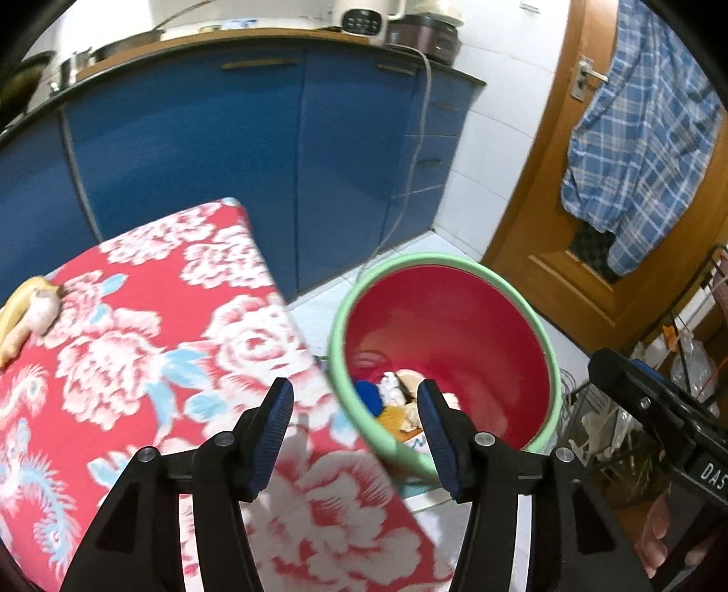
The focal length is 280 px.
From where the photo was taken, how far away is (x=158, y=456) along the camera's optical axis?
6.0 cm

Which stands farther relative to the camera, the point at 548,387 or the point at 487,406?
the point at 487,406

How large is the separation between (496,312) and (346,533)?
0.301m

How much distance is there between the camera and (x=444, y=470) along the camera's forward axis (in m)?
0.076

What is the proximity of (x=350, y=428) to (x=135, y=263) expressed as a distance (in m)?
0.290

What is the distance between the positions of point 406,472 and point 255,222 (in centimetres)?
61.3

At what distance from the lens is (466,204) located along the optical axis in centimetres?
112.7

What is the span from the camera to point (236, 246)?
10.87 inches

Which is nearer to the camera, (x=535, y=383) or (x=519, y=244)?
(x=535, y=383)

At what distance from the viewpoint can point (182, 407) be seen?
0.530 ft

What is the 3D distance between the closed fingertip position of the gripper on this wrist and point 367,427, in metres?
0.080

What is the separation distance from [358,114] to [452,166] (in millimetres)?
649

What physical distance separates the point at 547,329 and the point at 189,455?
1276mm

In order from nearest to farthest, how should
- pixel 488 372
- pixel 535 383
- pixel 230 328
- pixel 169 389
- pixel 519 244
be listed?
pixel 169 389, pixel 230 328, pixel 535 383, pixel 488 372, pixel 519 244

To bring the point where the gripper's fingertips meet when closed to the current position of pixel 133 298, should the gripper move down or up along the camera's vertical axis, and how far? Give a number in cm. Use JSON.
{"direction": "up", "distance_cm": 4.7}

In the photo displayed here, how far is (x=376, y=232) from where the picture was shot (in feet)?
3.312

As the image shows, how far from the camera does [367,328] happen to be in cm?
34.6

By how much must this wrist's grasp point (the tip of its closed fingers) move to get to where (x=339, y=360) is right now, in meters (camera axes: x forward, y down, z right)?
(0.101, 0.006, -0.015)

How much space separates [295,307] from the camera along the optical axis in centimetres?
93.0

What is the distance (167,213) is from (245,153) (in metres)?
0.197

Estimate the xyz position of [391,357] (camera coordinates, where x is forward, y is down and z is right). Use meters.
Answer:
(0.452, 0.075, 0.056)

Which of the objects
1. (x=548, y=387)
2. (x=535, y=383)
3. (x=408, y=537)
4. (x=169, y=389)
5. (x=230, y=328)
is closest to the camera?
(x=408, y=537)

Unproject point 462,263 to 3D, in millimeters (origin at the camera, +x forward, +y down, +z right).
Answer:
(318, -57, 126)

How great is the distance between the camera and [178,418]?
0.512 ft

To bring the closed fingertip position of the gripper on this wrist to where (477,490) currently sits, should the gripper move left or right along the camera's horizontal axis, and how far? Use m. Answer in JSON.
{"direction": "right", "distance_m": 0.033}

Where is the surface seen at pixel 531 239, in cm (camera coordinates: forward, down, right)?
(91.7, -28.0, 67.4)

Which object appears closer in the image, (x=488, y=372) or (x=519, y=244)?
(x=488, y=372)
